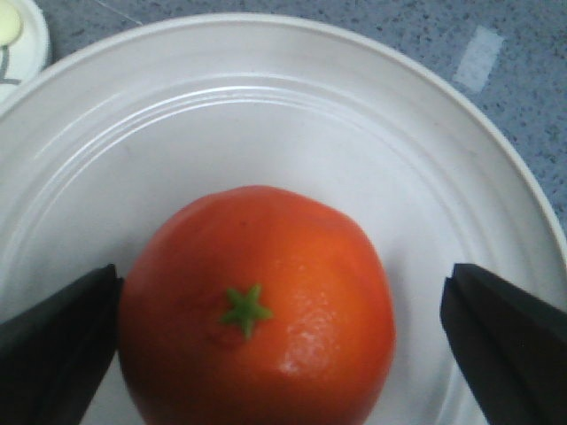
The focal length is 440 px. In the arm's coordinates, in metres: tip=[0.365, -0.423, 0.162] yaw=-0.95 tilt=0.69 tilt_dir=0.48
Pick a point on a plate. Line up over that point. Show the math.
Plate: pixel (175, 111)
Going straight down, the gripper lands at: (282, 318)
Gap right in the image ≈ -0.037 m
Gap up in the image ≈ 0.069 m
Image right, in the arm's axes = (cos(yaw), sin(yaw)) = (cos(-0.95), sin(-0.95)) = (0.582, -0.813)
Image up, in the arm's axes = (-sin(yaw), cos(yaw)) = (0.813, 0.582)
Move = gap right × image right + gap up × image up = -0.037 × (0.582, -0.813) + 0.069 × (0.813, 0.582) = (0.035, 0.070) m
New position = tip + move = (0.365, -0.423) + (0.035, 0.070) = (0.400, -0.353) m
Distance to move = √(0.035² + 0.070²) = 0.078 m
Lined up before moving (within 0.02 m)? 0.078 ≥ 0.02, so no
